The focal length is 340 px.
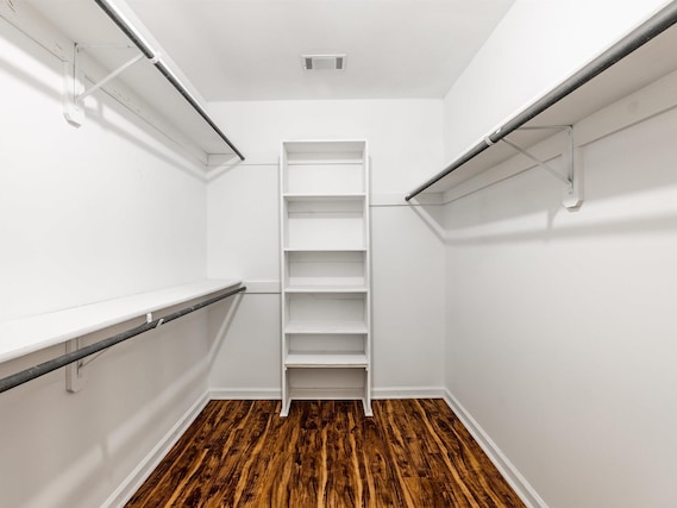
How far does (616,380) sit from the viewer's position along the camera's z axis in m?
1.12

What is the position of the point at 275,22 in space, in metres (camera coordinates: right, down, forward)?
(-0.33, -1.22, 1.79)

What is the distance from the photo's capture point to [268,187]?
106 inches

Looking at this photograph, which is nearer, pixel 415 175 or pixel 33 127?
pixel 33 127

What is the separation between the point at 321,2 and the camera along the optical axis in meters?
1.67

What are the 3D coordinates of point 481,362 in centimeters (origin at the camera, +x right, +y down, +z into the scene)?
(85, 65, 210)

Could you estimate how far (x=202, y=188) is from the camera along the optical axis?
2.60 meters

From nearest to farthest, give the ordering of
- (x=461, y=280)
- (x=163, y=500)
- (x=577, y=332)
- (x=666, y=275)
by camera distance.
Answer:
(x=666, y=275) < (x=577, y=332) < (x=163, y=500) < (x=461, y=280)

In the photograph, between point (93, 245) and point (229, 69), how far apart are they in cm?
150

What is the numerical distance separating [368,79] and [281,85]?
0.62 m

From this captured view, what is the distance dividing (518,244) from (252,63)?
190 cm

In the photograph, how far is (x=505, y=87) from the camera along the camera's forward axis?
1808mm

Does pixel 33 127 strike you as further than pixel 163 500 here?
No

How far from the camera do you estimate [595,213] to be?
1.21 meters

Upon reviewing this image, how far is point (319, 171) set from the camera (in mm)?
2717

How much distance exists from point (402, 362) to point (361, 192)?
4.52ft

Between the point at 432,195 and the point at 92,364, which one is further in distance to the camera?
the point at 432,195

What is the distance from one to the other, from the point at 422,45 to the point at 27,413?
2484mm

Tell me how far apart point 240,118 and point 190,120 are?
0.78m

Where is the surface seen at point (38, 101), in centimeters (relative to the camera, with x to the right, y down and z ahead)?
(-101, -51, 112)

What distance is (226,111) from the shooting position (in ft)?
8.84

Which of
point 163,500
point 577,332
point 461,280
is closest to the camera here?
point 577,332

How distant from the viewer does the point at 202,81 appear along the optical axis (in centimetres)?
238
